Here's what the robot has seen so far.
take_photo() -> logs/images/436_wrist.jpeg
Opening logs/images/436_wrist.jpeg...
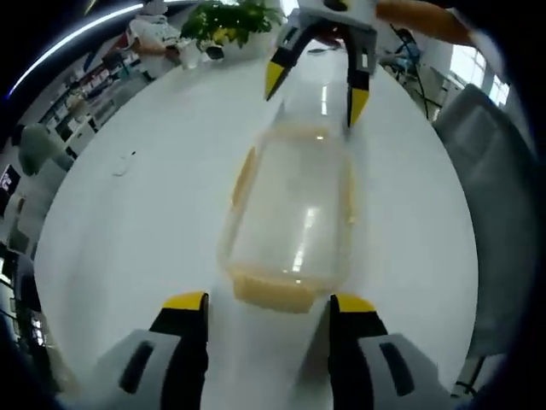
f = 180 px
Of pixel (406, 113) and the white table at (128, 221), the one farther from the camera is pixel (406, 113).
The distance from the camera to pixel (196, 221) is 175 mm.
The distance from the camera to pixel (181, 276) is 148 mm.
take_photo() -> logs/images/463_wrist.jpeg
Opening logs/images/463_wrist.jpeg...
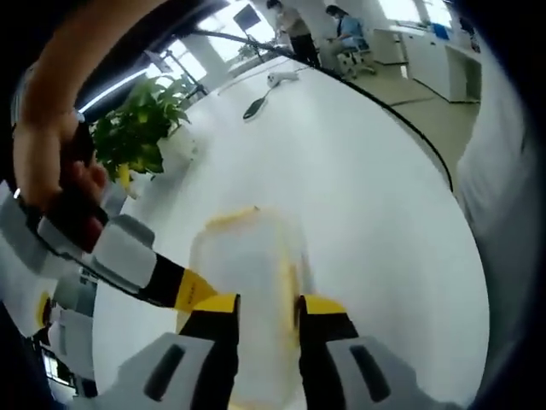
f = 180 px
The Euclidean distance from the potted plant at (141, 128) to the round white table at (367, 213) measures 496 mm.
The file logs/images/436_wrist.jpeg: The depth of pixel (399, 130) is 218 mm.
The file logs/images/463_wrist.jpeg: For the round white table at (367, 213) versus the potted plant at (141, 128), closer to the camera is the round white table.
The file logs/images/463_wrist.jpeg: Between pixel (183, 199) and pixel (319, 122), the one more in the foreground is pixel (319, 122).
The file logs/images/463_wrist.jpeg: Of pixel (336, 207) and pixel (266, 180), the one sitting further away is pixel (266, 180).
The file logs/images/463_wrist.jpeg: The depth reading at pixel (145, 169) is 368 mm.
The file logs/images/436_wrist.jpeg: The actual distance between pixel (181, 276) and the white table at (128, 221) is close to 125 mm.
